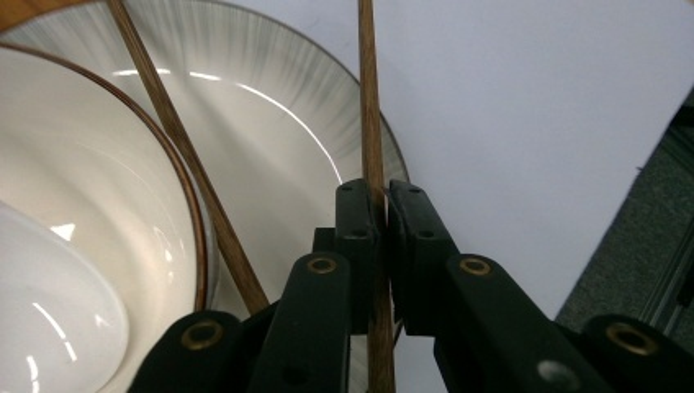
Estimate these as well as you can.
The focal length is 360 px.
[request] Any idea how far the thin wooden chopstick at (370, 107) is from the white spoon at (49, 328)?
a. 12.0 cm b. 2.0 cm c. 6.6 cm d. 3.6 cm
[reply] a
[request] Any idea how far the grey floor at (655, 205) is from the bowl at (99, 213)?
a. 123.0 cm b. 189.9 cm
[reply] a
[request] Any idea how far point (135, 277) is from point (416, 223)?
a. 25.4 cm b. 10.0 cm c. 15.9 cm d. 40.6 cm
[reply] b
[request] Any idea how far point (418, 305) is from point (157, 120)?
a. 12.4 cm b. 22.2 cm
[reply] a
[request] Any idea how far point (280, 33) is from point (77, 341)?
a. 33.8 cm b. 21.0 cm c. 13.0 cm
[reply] c
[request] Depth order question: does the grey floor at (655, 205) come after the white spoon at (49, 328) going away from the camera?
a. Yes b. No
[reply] a
